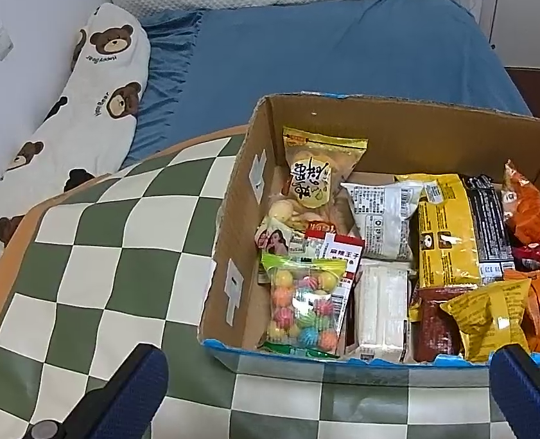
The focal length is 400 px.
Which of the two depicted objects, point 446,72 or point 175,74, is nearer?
point 446,72

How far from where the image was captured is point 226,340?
0.308 metres

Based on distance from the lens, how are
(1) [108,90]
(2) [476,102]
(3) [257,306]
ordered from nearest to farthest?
1. (3) [257,306]
2. (2) [476,102]
3. (1) [108,90]

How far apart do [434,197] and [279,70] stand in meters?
0.872

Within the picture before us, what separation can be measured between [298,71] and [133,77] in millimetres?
526

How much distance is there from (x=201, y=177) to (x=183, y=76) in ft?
2.824

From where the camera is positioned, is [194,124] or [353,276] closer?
[353,276]

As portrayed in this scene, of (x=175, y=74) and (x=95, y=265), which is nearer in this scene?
(x=95, y=265)

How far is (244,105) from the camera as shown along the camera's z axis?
1.062 metres

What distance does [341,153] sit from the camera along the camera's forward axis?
38.7 cm

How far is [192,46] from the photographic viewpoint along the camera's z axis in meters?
1.284

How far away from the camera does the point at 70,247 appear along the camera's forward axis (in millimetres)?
433

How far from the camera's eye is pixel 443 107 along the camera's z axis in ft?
1.120

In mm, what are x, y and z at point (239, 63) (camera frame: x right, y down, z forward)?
(-104, -484, 1177)

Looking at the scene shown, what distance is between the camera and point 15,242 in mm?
451

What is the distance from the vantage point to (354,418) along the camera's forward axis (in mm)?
305

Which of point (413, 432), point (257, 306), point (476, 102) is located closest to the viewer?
point (413, 432)

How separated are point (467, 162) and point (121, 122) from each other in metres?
0.969

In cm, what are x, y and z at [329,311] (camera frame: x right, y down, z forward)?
(4.8, 7.6, 32.1)

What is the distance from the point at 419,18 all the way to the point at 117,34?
3.394 feet

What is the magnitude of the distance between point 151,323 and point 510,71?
1.977 m

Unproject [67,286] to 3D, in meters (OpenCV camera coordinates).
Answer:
(-0.231, 0.073, 0.407)

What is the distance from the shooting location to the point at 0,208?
84.1 cm
